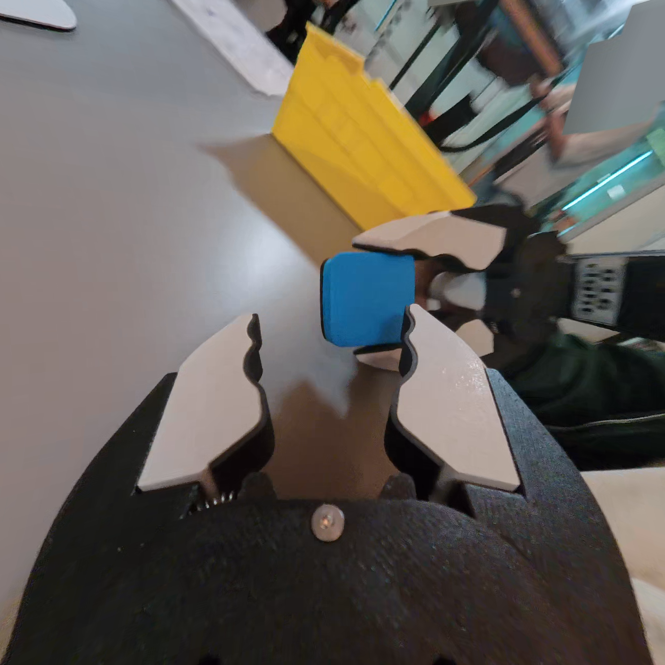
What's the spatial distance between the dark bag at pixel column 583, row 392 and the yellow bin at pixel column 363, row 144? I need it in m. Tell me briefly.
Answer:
roughly 0.364 meters
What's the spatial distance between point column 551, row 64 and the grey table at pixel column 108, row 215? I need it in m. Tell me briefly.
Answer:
roughly 1.770 meters
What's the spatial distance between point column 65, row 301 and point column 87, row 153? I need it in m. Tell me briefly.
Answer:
roughly 0.105 meters
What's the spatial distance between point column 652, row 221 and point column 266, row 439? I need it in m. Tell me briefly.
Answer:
roughly 3.926 meters
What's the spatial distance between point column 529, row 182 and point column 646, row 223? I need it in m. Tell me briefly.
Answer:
roughly 1.788 meters
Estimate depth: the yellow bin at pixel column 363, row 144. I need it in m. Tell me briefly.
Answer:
Roughly 0.304 meters.
